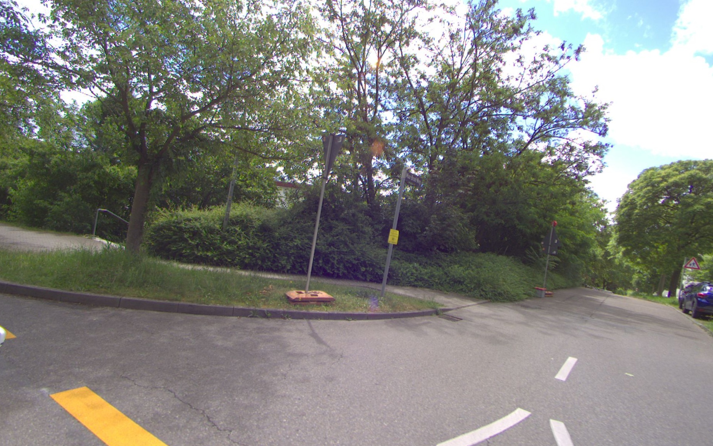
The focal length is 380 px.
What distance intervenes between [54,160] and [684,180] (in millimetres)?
38161

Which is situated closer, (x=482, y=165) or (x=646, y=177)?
(x=482, y=165)

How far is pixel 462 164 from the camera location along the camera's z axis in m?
15.0

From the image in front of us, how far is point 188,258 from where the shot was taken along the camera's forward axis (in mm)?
10470

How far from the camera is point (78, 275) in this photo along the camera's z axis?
602 cm

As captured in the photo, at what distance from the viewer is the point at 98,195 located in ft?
45.4

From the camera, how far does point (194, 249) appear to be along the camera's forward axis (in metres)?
10.6

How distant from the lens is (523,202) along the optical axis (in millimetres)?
16864

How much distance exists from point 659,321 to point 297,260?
12.4 m

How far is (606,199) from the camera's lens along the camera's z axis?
186ft

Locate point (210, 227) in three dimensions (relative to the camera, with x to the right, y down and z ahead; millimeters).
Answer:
(-4218, 146, 10996)

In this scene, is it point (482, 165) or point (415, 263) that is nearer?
point (415, 263)

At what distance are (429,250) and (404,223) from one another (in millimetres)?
2070

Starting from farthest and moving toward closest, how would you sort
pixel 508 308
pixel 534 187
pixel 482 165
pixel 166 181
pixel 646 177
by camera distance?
pixel 646 177, pixel 534 187, pixel 482 165, pixel 508 308, pixel 166 181

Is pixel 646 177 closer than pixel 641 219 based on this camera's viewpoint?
Yes

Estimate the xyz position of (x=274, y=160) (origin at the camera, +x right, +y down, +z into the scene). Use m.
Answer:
(-2.08, -1.53, 9.74)

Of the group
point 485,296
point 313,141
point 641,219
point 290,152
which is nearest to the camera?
point 313,141

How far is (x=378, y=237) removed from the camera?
13462 mm

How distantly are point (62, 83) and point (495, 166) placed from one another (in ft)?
42.3

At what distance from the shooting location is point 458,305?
32.0 ft

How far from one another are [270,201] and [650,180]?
29270 mm

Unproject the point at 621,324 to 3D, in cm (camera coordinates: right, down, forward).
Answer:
(764, 283, 1074)

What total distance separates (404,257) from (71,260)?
9.35 meters
